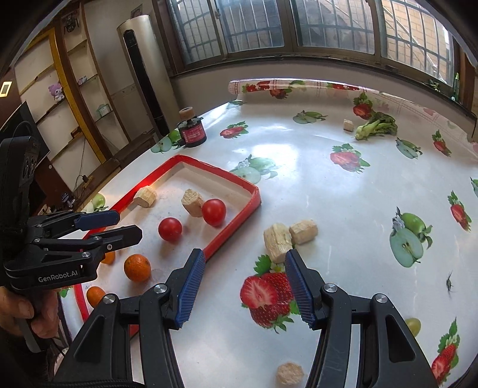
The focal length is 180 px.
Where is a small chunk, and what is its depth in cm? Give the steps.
Position in the image: (191, 201)
Endpoints: (190, 214), (194, 190)
Span in the image = sqrt((194 - 190)^2 + (214 - 190)^2) = 24 px
Real span ≈ 3.3 cm
Distance = focal length * real span / span in the image = 180 * 3.3 / 24 = 24.8 cm
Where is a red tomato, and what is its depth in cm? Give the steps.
Position in the image: (213, 208)
Endpoints: (213, 198), (213, 226)
Span in the image = 226 - 198 = 28 px
Real span ≈ 3.4 cm
Distance = focal length * real span / span in the image = 180 * 3.4 / 28 = 21.9 cm
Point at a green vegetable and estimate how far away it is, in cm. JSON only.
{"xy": [381, 123], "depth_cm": 31.4}
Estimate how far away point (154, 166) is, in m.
0.387
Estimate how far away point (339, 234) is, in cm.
19.7
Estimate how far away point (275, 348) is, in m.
0.131
